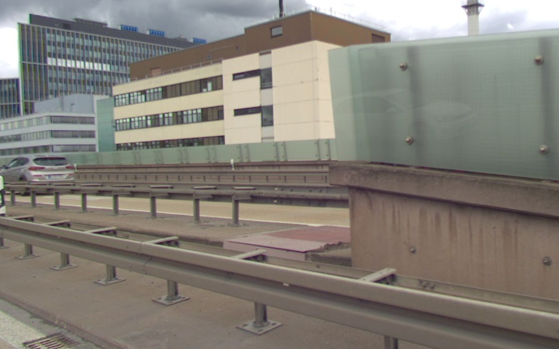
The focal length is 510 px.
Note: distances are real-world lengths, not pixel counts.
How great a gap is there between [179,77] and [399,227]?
253 ft

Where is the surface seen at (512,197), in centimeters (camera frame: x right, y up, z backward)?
(163, -16, -348)

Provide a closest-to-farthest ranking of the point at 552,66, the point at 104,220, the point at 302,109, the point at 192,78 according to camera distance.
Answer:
the point at 552,66 < the point at 104,220 < the point at 302,109 < the point at 192,78

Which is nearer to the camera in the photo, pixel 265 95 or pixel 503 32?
pixel 503 32

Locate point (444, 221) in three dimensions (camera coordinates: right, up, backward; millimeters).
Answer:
(2693, -749, -8196)

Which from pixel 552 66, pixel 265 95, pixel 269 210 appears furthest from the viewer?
pixel 265 95

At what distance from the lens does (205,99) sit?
76686 mm

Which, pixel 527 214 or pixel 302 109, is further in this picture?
pixel 302 109

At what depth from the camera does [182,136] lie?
8094 centimetres

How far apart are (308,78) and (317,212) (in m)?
43.5

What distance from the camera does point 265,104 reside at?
57194mm

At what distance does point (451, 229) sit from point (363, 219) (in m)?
1.84

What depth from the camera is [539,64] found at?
3.38 metres

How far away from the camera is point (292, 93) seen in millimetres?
54141

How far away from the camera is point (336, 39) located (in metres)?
4.56

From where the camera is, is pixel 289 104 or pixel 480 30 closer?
pixel 480 30

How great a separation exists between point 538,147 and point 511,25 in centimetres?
86

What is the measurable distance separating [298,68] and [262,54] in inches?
232

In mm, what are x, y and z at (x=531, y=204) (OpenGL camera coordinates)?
(1756, -206, -3443)

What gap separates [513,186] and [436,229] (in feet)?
12.3

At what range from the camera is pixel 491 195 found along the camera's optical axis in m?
3.59

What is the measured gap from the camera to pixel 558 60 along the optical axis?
10.8 feet

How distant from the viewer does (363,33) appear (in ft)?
14.6
